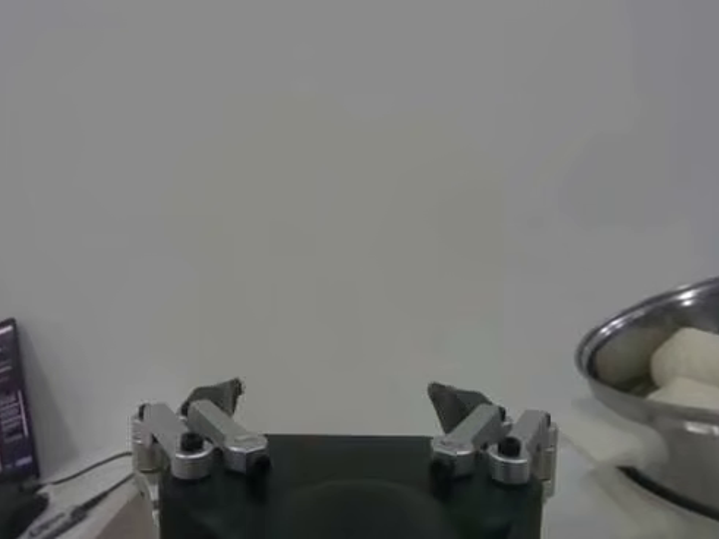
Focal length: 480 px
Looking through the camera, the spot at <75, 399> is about 766 mm away.
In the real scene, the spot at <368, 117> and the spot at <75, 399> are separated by 658 mm, point to point.
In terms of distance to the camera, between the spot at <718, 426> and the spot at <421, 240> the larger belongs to the spot at <421, 240>.
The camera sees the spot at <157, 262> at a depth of 742 mm.
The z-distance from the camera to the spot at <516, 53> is 676 mm.
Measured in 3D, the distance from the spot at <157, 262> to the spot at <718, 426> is 700 mm.
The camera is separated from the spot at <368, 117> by 703 mm.
